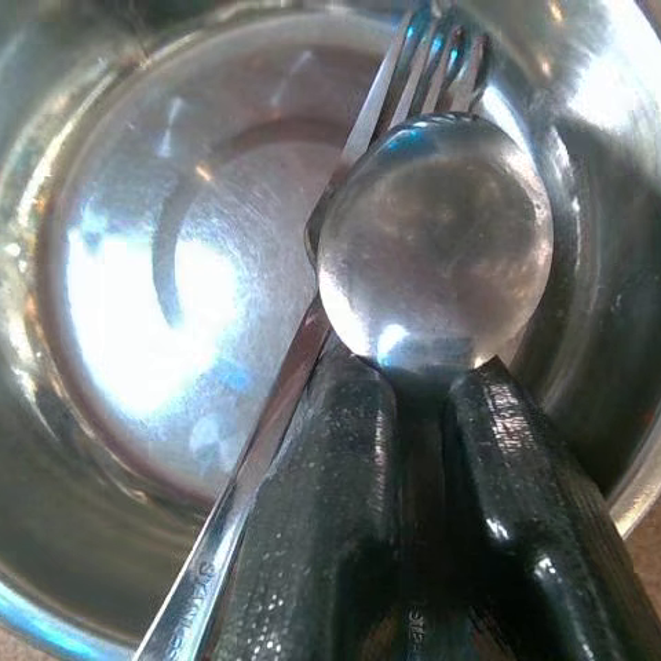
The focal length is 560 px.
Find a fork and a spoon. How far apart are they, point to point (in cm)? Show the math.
Fork: pixel (397, 83), depth ≈ 12.6 cm
Spoon: pixel (430, 248), depth ≈ 7.9 cm
Offset in the image plane ≈ 4.4 cm
Depth offset = 12.6 - 7.9 = 4.7 cm
Total distance = sqrt(offset in the image plane^2 + depth offset^2) = sqrt(4.4^2 + 4.7^2) = 6.4 cm
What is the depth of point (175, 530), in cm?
11.4
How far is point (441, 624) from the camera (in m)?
0.067
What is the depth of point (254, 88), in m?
0.138
